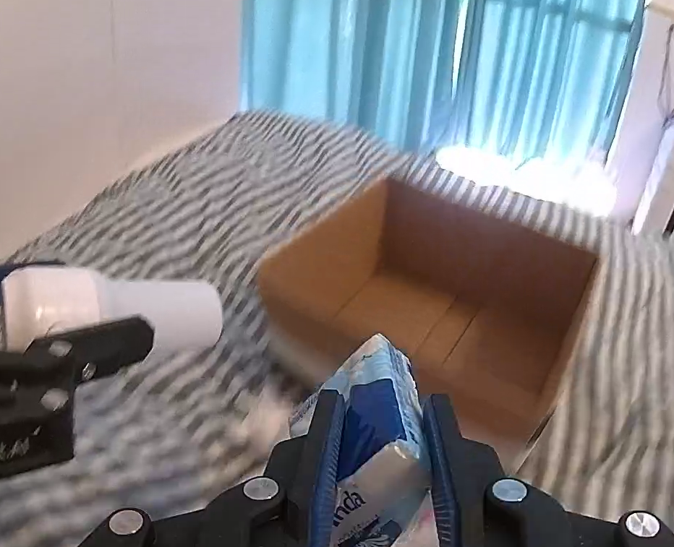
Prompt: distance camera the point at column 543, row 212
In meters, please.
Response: 0.57 meters

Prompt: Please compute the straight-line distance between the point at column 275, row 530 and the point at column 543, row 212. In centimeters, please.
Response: 59 centimeters

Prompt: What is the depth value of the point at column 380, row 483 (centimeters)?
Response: 9 centimeters

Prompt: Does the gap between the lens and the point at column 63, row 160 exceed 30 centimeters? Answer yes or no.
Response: Yes

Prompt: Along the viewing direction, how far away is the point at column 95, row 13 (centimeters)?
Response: 58 centimeters

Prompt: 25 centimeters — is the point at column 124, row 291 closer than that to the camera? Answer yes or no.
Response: Yes

